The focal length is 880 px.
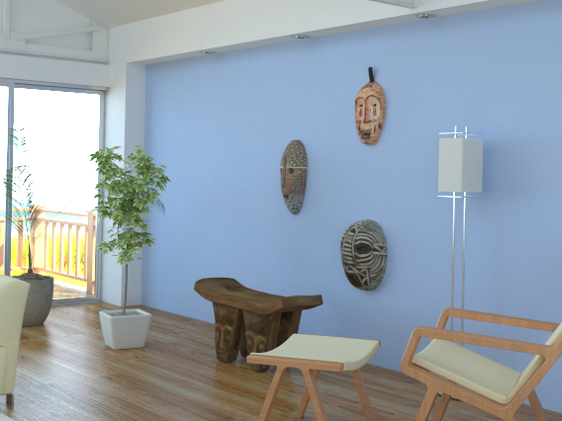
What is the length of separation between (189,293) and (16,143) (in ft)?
6.69

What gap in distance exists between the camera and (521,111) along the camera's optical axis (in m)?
4.75

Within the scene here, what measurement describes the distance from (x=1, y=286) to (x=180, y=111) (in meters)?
3.28

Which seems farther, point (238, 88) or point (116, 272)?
point (116, 272)

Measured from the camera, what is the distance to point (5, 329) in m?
4.63

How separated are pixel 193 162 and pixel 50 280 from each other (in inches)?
58.3

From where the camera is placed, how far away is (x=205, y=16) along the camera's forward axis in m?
6.93

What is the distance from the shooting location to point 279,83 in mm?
6498

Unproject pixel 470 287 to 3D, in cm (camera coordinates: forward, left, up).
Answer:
(506, -110, -45)

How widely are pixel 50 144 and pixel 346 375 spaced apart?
3.94 meters

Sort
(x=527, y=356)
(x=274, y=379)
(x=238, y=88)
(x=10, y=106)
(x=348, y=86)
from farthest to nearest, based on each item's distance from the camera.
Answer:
(x=10, y=106), (x=238, y=88), (x=348, y=86), (x=527, y=356), (x=274, y=379)

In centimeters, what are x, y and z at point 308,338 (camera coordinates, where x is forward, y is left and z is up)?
(437, -14, -63)

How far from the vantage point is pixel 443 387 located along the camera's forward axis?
11.8 feet

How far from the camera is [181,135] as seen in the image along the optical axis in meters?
7.61

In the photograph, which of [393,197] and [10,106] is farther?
[10,106]

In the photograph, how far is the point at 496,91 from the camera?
489cm

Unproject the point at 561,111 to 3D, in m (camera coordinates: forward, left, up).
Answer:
(4.54, -1.48, 0.53)

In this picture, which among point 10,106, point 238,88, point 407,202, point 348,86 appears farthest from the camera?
point 10,106

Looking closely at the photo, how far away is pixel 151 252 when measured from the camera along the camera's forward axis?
8025mm

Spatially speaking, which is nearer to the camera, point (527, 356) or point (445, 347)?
point (445, 347)

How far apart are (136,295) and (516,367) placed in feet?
13.9

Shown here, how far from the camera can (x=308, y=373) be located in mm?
3823

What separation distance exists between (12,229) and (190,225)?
163 cm
